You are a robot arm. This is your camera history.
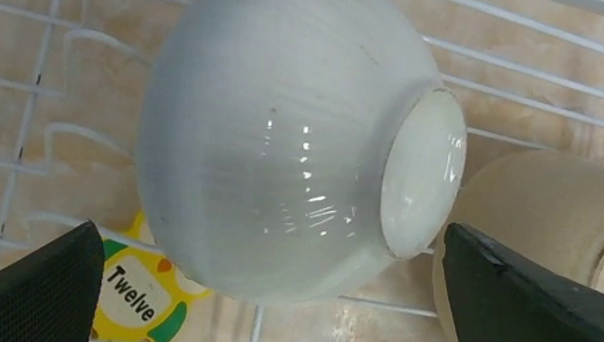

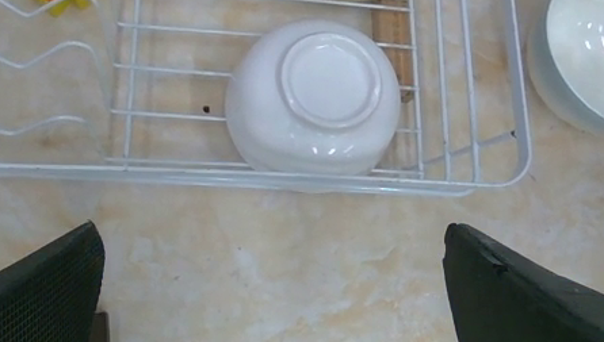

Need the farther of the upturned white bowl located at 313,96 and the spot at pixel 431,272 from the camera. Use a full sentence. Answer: Given the upturned white bowl located at 313,96 and the spot at pixel 431,272, the farther one from the lens is the spot at pixel 431,272.
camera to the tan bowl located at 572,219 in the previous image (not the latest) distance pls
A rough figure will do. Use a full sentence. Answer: The camera is separated from the tan bowl located at 572,219 in the previous image (not the latest) by 24cm.
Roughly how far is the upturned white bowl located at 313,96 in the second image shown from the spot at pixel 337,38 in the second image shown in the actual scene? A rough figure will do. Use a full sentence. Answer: The real-world distance between the upturned white bowl located at 313,96 in the second image shown and the spot at pixel 337,38 in the second image shown is approximately 4cm.
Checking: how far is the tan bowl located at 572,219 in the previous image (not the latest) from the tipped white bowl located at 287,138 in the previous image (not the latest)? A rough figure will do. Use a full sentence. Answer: The segment joining the tan bowl located at 572,219 in the previous image (not the latest) and the tipped white bowl located at 287,138 in the previous image (not the latest) has a length of 14cm.
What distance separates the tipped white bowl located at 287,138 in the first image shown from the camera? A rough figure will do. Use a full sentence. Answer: From the lens, the tipped white bowl located at 287,138 in the first image shown is about 16cm away.
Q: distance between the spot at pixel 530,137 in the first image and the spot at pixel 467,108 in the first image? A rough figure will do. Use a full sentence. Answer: Measured in 3D, the distance from the spot at pixel 530,137 in the first image to the spot at pixel 467,108 in the first image is 4cm.
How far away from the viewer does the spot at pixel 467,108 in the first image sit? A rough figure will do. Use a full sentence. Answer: Measured from the camera, the spot at pixel 467,108 in the first image is 31cm away.
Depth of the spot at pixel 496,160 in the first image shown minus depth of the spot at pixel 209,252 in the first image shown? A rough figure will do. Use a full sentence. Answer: Along the viewing axis, the spot at pixel 496,160 in the first image shown lies beyond the spot at pixel 209,252 in the first image shown by 12cm.
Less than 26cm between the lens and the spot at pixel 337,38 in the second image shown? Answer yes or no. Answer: no
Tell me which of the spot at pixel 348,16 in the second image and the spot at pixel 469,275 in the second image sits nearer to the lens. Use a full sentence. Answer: Comparing the spot at pixel 348,16 in the second image and the spot at pixel 469,275 in the second image, the smaller distance from the camera belongs to the spot at pixel 469,275 in the second image.
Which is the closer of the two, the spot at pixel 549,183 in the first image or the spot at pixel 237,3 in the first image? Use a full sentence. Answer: Comparing the spot at pixel 549,183 in the first image and the spot at pixel 237,3 in the first image, the smaller distance from the camera belongs to the spot at pixel 237,3 in the first image.
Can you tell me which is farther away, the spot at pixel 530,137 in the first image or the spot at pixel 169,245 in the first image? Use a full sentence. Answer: When the spot at pixel 530,137 in the first image and the spot at pixel 169,245 in the first image are compared by camera distance, the farther is the spot at pixel 530,137 in the first image.
